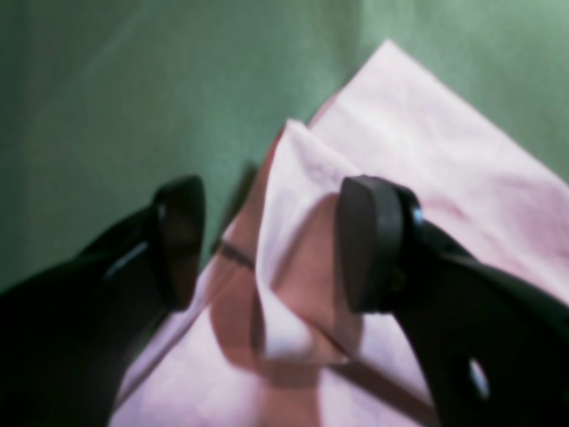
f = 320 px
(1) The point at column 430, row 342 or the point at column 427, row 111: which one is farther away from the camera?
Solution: point at column 427, row 111
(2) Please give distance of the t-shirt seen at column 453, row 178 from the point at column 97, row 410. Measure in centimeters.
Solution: 15.4
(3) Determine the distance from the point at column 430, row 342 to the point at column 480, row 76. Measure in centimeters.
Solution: 14.9
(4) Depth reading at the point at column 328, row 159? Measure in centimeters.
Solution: 13.1
